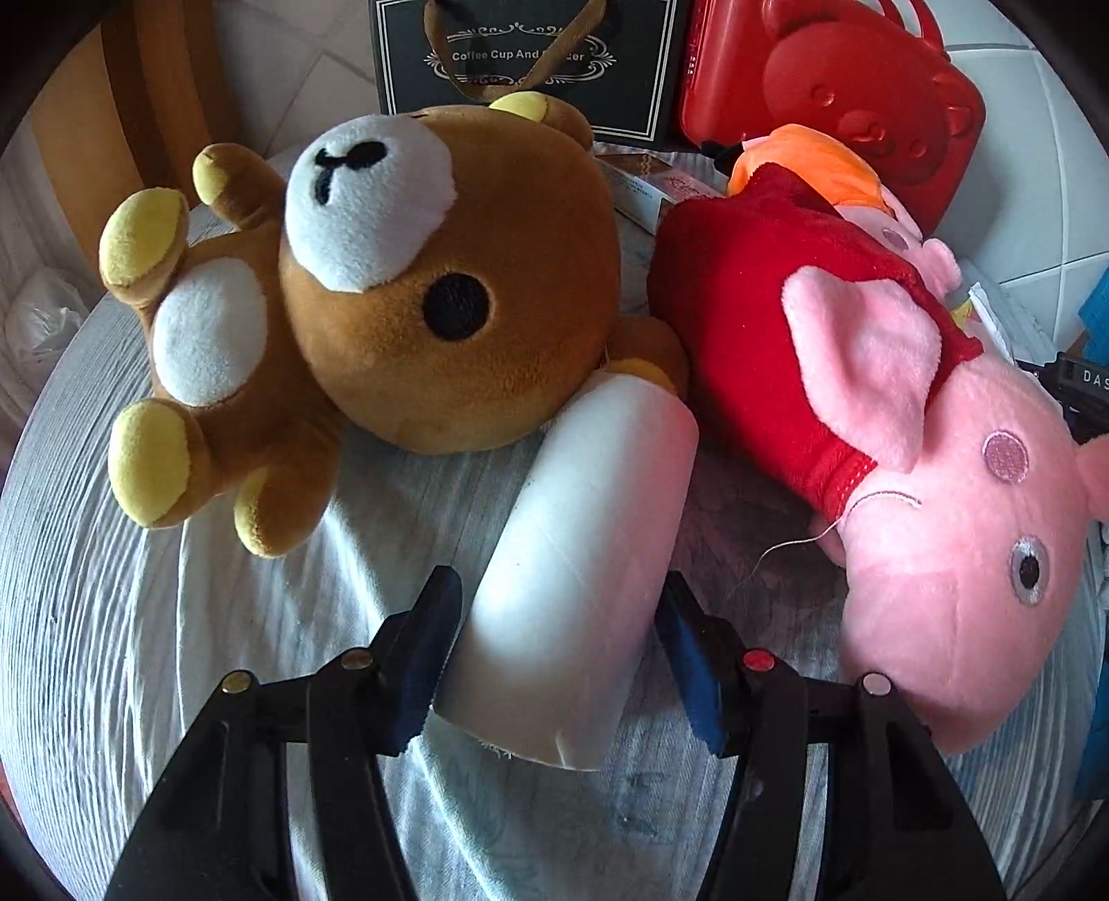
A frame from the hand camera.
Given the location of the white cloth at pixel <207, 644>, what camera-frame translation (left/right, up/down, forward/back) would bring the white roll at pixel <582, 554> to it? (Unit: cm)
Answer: left 15.4 cm, down 5.5 cm and forward 2.8 cm
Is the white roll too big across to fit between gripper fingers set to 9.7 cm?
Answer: no
